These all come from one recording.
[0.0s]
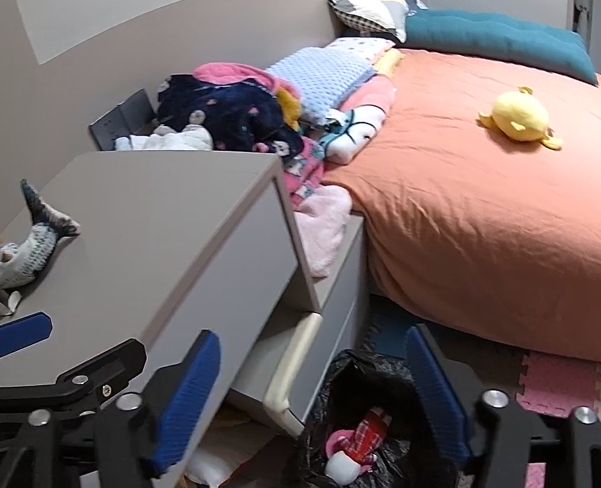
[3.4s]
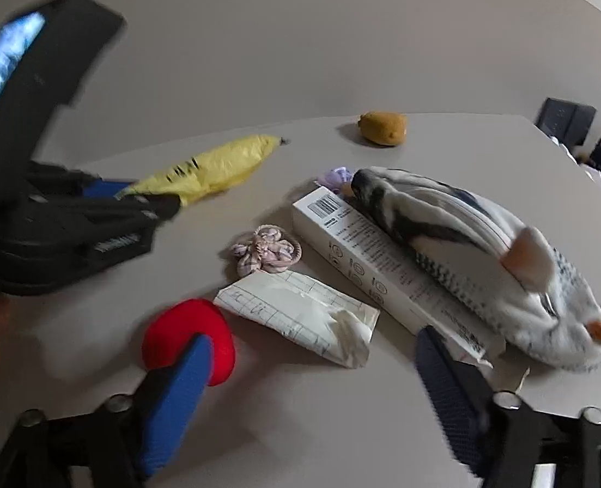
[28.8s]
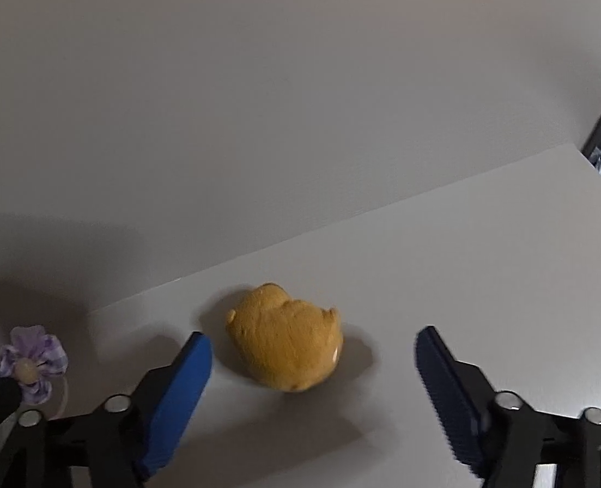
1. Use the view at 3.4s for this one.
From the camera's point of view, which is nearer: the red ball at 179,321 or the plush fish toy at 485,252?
The plush fish toy
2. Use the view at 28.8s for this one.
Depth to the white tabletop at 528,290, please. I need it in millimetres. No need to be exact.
About 145mm
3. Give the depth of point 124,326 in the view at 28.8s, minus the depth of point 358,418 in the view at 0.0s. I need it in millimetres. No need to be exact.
-605mm
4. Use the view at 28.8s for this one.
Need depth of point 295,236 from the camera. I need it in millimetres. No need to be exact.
About 173mm
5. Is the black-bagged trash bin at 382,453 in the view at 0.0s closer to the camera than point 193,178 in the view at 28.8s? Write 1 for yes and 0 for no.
0
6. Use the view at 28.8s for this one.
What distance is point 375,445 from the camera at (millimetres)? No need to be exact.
About 115mm
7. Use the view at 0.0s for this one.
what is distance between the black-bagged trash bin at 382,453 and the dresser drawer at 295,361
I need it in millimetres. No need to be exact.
About 426mm
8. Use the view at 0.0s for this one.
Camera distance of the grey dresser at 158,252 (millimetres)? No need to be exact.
About 295mm
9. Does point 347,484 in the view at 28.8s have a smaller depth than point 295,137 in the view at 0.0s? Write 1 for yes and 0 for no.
1
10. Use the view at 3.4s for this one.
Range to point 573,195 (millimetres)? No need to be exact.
About 269mm
